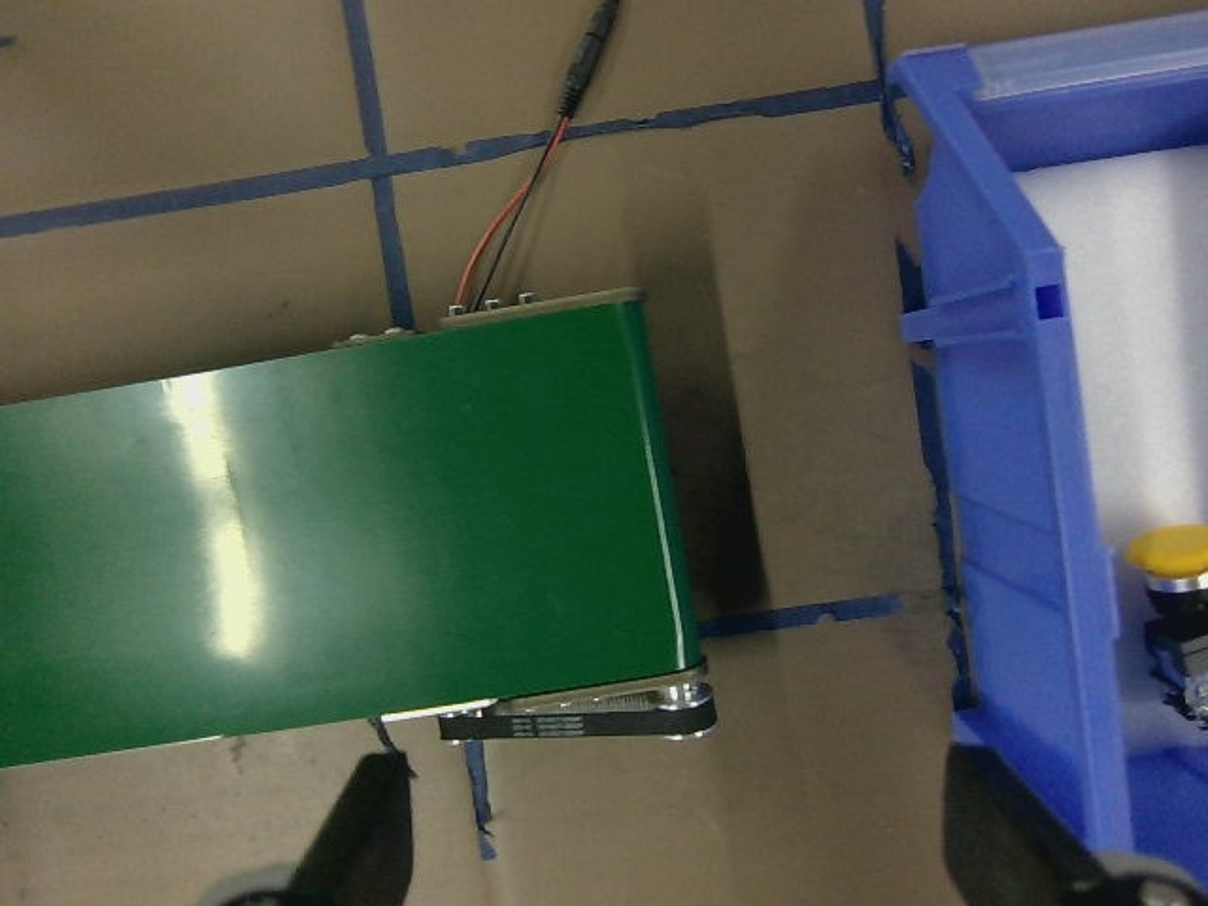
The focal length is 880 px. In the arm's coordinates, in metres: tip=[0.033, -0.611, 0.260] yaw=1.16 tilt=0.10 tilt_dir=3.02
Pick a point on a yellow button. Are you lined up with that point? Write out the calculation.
Yellow button: at (1173, 552)
Going straight down, the gripper lands at: (653, 590)
Offset right in the picture ~ 0.220 m
Offset up in the picture ~ 0.008 m
Picture right, in the arm's axes = (cos(yaw), sin(yaw)) = (cos(1.16), sin(1.16)) = (0.399, 0.917)
Picture up, in the arm's axes = (-sin(yaw), cos(yaw)) = (-0.917, 0.399)
Move = offset right * picture right + offset up * picture up = 0.220 * (0.399, 0.917) + 0.008 * (-0.917, 0.399) = (0.080, 0.205) m
Target = tip + move = (0.033, -0.611) + (0.080, 0.205) = (0.113, -0.406) m
Length of the move = sqrt(0.080**2 + 0.205**2) = 0.220 m
Lined up (within 0.02 m)? 0.220 >= 0.02, so no
